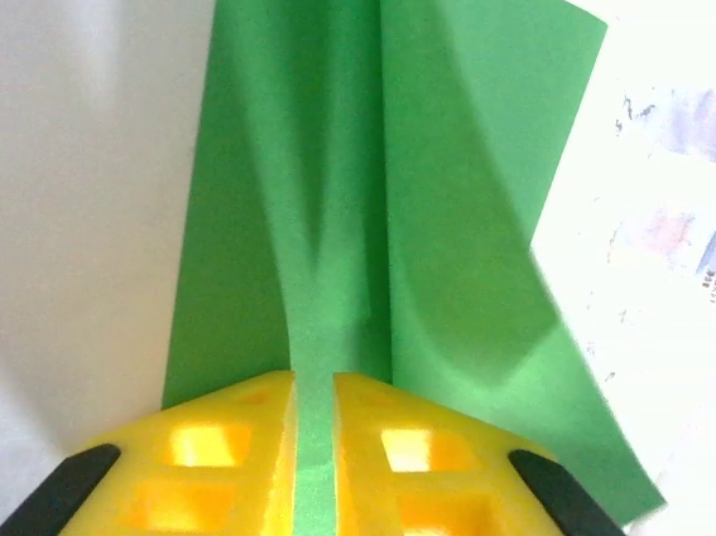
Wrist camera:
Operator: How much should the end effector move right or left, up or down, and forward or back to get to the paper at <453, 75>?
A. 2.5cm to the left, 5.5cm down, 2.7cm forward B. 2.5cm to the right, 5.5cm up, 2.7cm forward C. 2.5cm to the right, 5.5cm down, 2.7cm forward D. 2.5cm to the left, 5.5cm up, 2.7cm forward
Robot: B. 2.5cm to the right, 5.5cm up, 2.7cm forward
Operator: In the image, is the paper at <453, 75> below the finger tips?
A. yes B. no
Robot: B. no
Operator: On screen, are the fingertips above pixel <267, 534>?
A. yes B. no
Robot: A. yes
